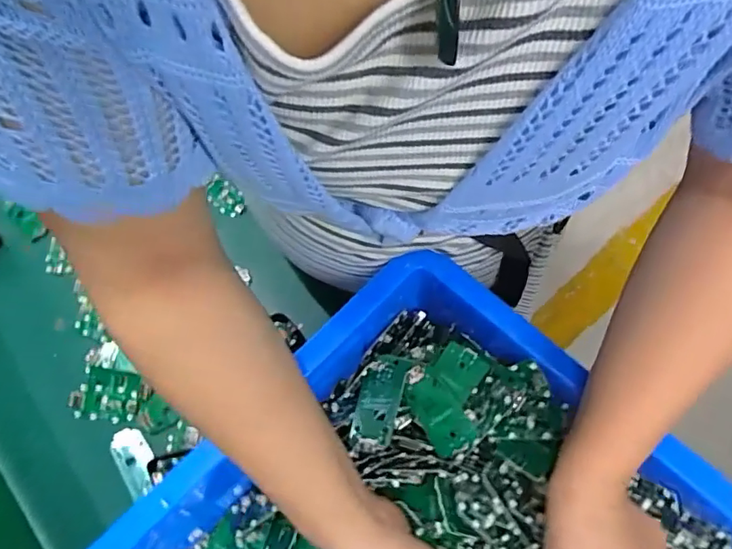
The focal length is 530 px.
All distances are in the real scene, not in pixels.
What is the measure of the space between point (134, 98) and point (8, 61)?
0.039 meters

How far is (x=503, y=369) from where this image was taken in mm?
376

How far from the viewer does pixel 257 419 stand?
28.0 cm

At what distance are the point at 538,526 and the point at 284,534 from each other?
0.190 metres

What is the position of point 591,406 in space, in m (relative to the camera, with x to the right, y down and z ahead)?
(0.135, 0.079, 0.316)

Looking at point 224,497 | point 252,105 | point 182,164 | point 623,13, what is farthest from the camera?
point 224,497

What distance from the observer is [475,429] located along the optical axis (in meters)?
0.361

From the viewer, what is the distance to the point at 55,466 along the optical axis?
0.475 metres

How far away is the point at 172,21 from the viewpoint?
16.4cm

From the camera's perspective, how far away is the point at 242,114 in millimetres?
195

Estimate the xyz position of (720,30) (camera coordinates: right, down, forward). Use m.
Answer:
(0.111, -0.077, 0.170)

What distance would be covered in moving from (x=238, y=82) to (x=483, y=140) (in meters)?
0.104

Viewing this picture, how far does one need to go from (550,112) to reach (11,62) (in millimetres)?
183

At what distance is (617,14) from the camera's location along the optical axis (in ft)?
0.553

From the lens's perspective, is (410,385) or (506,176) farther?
(410,385)

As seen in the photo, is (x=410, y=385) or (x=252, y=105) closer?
(x=252, y=105)

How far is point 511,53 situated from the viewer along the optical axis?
18.9 cm

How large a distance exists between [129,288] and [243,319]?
0.193 ft

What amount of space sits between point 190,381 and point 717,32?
10.10 inches

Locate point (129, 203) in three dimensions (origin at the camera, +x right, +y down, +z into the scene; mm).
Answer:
(-99, -30, 224)

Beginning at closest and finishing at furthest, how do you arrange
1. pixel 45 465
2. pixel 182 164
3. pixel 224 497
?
pixel 182 164
pixel 224 497
pixel 45 465

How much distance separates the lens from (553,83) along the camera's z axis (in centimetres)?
19.3

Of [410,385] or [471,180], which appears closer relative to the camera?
[471,180]
